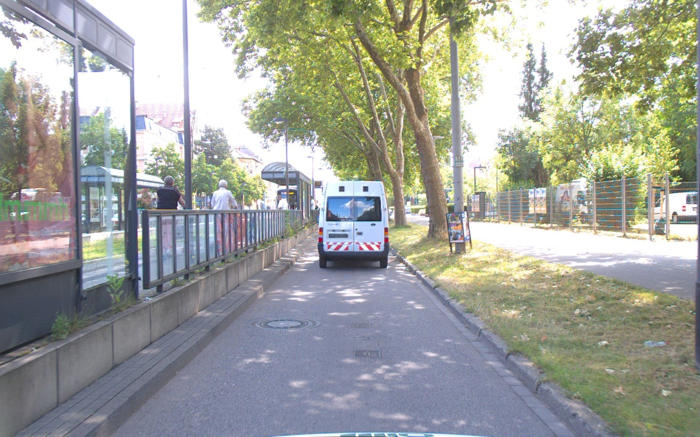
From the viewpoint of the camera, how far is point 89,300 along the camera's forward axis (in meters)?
5.29

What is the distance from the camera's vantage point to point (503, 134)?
41979 mm

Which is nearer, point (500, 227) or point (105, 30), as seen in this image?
point (105, 30)

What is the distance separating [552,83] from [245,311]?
27.2m

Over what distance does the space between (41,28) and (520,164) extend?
39.7 m

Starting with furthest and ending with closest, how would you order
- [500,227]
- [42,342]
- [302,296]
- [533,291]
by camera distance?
[500,227], [302,296], [533,291], [42,342]

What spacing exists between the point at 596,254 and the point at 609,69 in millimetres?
4517

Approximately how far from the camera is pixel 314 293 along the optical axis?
1100 cm

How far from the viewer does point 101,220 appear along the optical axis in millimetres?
31090

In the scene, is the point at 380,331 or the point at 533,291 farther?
the point at 533,291

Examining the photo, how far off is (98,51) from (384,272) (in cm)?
992

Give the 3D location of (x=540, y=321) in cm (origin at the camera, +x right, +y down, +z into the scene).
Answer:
(238, 131, 756)

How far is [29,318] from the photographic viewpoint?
428cm

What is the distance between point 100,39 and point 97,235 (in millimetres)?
21954

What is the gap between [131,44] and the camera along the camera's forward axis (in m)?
6.38

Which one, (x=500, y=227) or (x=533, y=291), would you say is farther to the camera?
(x=500, y=227)

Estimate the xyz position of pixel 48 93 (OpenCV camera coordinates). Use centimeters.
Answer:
(-234, -88, 448)

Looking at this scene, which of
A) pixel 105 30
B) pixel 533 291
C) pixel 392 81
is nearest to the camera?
pixel 105 30

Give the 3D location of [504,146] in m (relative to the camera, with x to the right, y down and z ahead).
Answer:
(10.65, -4.68, 42.11)

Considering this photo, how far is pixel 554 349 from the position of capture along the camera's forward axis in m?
6.12

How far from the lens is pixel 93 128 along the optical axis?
57250 millimetres

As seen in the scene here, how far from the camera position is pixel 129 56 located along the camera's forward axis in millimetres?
6146

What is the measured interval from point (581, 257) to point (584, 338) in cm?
840
